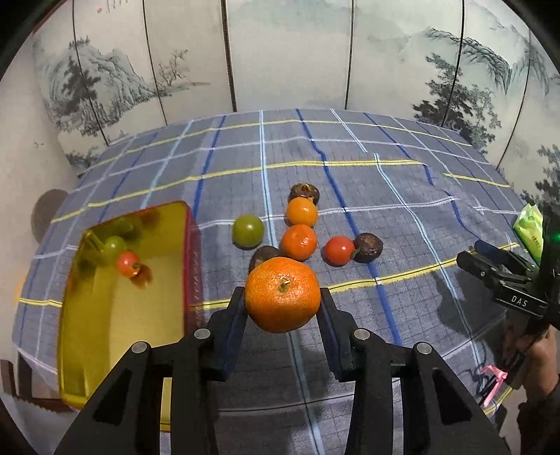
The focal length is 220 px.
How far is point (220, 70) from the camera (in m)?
0.68
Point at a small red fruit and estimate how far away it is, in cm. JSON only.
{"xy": [127, 264], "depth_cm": 20.5}
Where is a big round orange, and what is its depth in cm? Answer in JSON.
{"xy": [282, 294], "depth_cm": 9.2}
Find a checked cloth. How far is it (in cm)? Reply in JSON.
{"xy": [402, 196], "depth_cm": 30.2}
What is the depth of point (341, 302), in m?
0.20
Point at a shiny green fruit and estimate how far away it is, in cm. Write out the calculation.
Position in the image: (248, 231)
Edge pixels: (248, 214), (248, 250)
Apparent size = 250 - 214 = 36 px
Physical size ≈ 3.9 cm
Depth = focal length × physical size / apparent size = 220 × 3.9 / 36 = 23.8 cm
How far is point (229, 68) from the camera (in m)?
0.66
